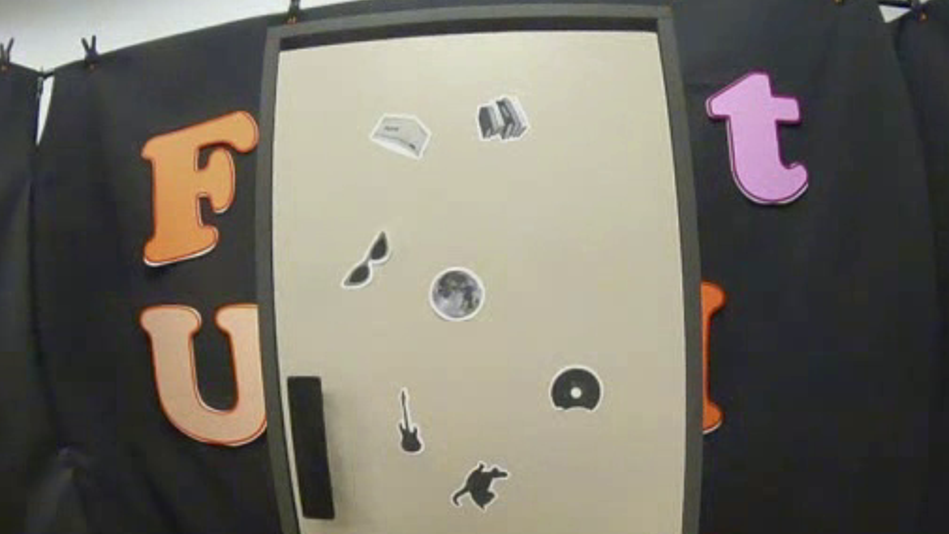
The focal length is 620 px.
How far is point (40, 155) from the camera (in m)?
0.982
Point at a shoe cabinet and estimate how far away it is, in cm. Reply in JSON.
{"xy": [478, 371], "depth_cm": 47.4}
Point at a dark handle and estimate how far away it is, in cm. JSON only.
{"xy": [312, 446], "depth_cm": 46.9}
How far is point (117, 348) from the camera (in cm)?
99.3
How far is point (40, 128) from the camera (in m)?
0.993
